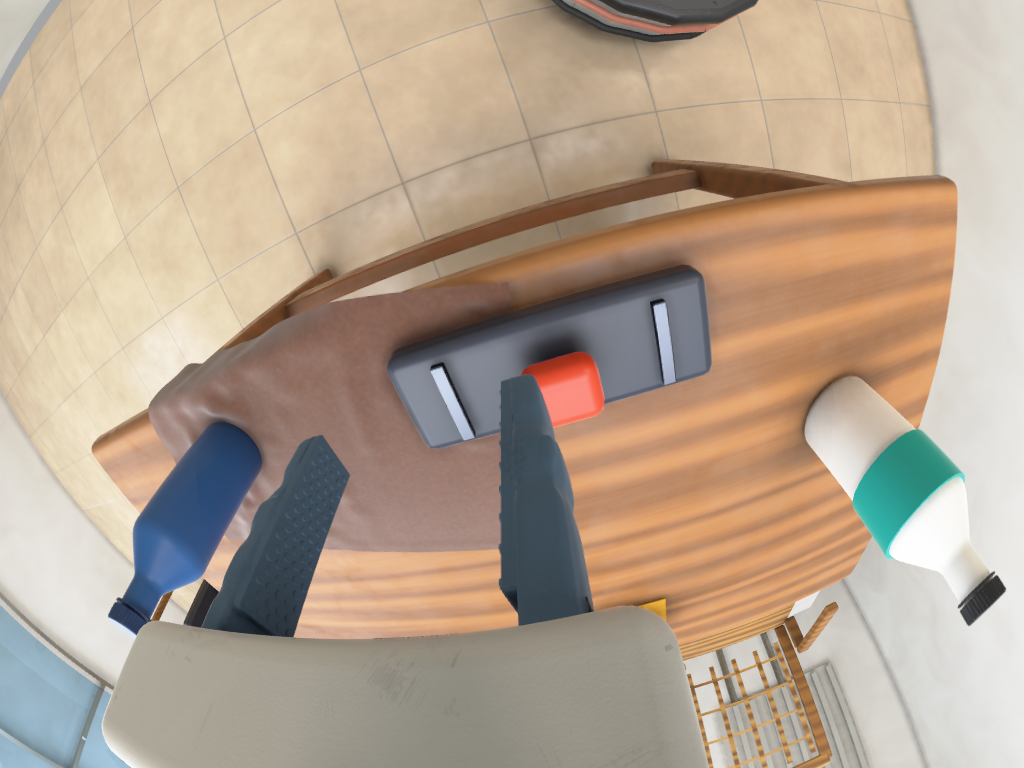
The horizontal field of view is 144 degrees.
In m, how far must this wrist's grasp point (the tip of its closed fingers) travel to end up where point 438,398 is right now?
0.107

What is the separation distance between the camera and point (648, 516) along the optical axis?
0.332 metres

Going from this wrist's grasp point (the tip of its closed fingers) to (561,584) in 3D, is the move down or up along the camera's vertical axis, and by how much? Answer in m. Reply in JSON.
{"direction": "down", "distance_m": 0.026}

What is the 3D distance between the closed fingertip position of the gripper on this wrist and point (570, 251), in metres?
0.122

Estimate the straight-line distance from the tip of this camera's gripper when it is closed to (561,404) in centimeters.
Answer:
6.8

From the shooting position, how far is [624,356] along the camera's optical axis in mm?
223

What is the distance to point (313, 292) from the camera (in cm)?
68.9

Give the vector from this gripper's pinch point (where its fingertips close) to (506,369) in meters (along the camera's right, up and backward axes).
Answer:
(-0.002, 0.016, -0.089)

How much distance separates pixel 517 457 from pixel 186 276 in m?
1.274

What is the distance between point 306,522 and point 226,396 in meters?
0.207

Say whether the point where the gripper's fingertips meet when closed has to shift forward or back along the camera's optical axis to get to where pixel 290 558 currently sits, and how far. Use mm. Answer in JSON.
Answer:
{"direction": "back", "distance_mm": 34}

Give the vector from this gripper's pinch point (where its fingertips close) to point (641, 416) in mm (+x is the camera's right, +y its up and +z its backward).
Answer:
(92, -15, -139)

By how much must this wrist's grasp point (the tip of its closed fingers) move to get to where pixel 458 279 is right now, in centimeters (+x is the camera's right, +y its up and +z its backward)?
(-3.0, 6.9, -9.5)

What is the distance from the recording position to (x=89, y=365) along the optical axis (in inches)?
39.79

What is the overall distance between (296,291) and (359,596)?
626mm

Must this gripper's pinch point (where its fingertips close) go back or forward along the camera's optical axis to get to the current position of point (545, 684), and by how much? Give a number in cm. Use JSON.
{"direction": "back", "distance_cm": 9.6}

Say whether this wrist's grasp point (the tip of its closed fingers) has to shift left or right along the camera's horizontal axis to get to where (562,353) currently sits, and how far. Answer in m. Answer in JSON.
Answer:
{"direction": "right", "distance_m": 0.029}

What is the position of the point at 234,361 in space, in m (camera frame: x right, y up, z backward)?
(-0.201, 0.016, -0.249)

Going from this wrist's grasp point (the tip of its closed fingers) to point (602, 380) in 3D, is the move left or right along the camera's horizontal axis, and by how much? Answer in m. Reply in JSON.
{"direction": "right", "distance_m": 0.053}

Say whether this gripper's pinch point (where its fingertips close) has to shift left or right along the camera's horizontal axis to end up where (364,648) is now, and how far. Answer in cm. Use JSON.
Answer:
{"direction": "left", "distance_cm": 2.2}
